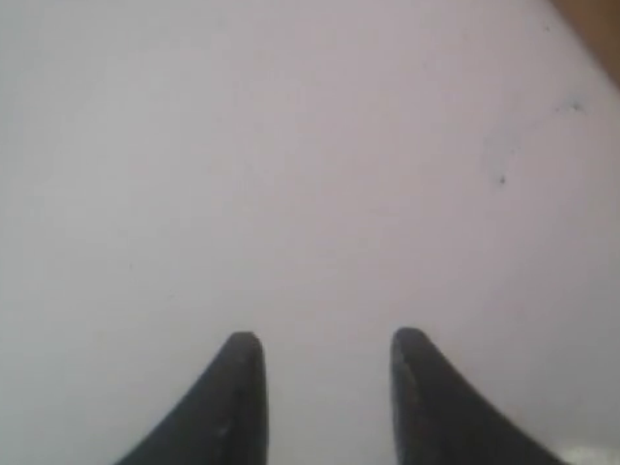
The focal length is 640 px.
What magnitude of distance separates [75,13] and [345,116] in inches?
3.90

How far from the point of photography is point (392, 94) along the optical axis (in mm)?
207

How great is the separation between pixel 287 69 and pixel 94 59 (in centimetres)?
6.5

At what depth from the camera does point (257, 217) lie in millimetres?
204

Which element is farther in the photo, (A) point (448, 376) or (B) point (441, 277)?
(B) point (441, 277)

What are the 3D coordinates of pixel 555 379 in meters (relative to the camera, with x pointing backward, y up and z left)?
(-0.192, -0.043, -0.072)

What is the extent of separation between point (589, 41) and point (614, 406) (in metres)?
0.111

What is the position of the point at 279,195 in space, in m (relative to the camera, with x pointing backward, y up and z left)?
(-0.205, 0.012, 0.010)

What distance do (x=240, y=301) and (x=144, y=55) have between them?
88mm

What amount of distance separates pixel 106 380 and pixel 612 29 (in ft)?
0.606

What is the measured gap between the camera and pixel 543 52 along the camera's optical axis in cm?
20.6

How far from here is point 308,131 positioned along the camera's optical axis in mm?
207

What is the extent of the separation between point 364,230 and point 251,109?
0.054 meters

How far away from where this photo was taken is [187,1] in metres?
0.216

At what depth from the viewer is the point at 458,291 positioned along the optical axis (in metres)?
0.197

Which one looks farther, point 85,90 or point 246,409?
point 85,90

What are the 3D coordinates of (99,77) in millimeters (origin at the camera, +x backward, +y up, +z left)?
(-214, 52, 70)

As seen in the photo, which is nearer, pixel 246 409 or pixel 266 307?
pixel 246 409

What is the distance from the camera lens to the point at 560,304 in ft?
0.640

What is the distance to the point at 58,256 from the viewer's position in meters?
0.207

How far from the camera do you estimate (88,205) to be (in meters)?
0.208
